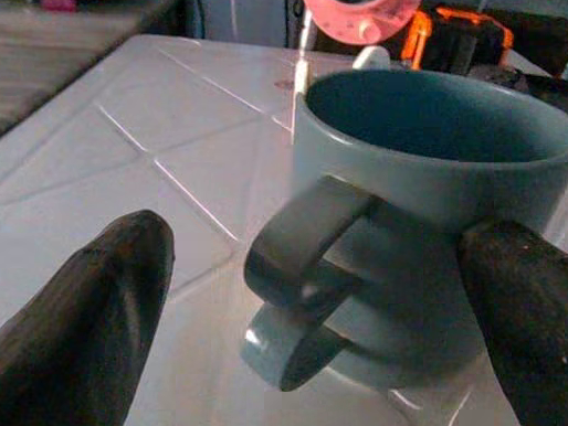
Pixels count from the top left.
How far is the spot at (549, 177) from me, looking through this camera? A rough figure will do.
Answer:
10 centimetres
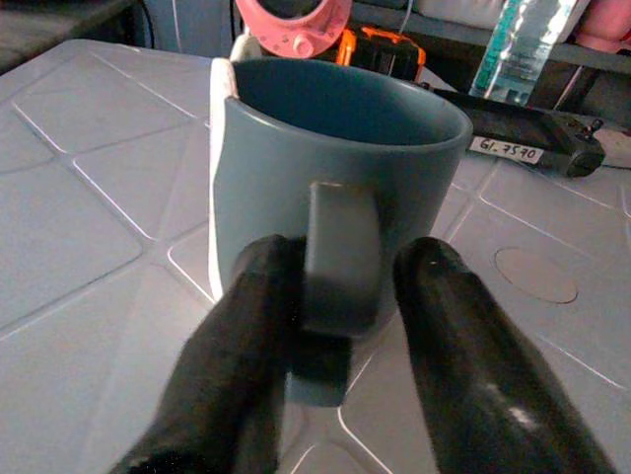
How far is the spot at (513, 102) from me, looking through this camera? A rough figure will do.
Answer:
45 centimetres
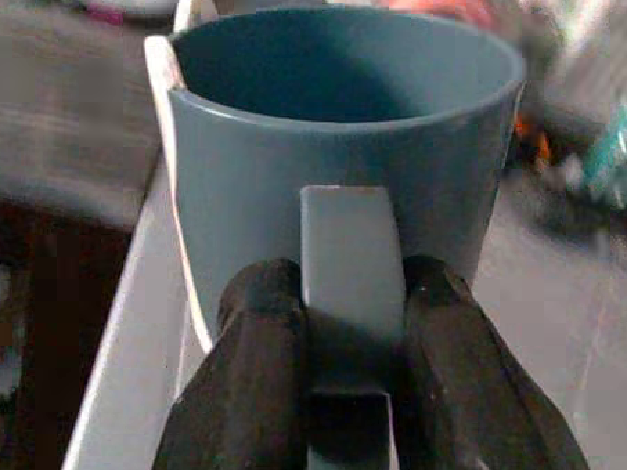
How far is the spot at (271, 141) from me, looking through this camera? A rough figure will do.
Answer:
9 centimetres
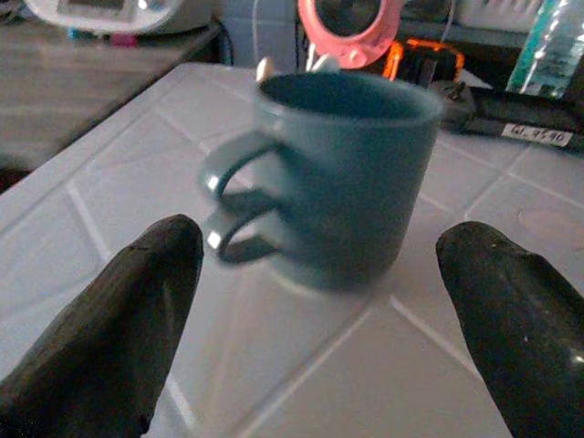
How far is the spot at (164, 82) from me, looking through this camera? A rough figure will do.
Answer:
46 centimetres
